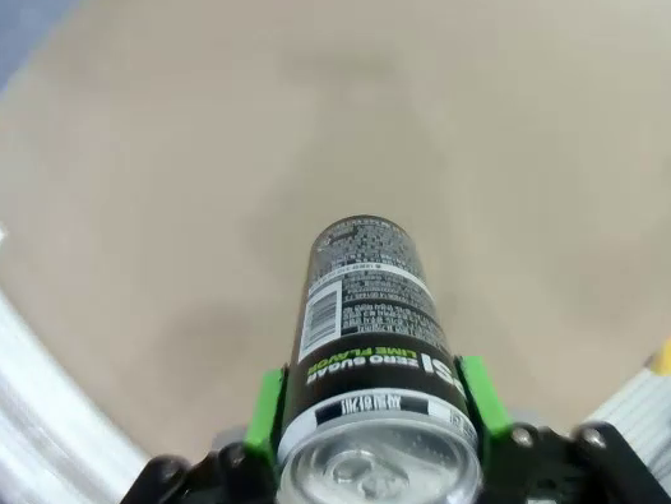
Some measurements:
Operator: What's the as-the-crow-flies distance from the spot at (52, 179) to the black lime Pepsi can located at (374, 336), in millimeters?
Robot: 336mm
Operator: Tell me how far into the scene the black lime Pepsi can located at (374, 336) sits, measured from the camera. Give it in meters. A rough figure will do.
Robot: 0.13m
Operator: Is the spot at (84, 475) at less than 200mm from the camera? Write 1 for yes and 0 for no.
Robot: 0
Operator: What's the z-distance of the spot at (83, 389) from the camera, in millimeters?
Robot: 376mm
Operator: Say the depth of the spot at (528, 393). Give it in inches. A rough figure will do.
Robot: 15in
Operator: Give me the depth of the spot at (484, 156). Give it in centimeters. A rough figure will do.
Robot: 34cm
